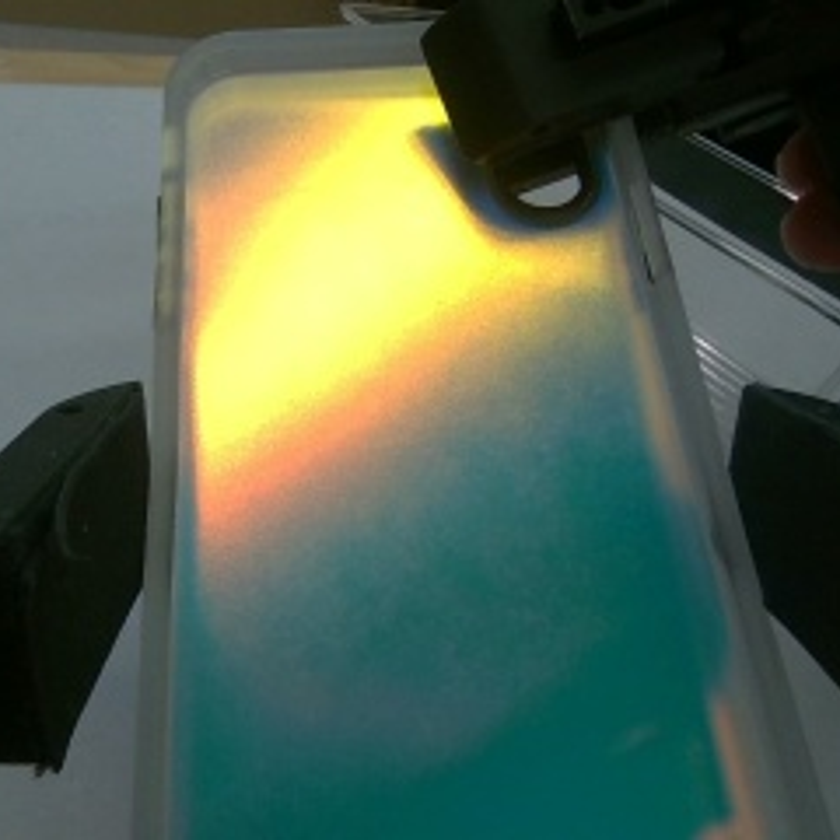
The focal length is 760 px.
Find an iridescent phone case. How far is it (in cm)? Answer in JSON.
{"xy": [460, 656], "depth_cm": 8.1}
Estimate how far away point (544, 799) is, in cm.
7.5
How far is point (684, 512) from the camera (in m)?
0.09
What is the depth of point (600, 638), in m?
0.08
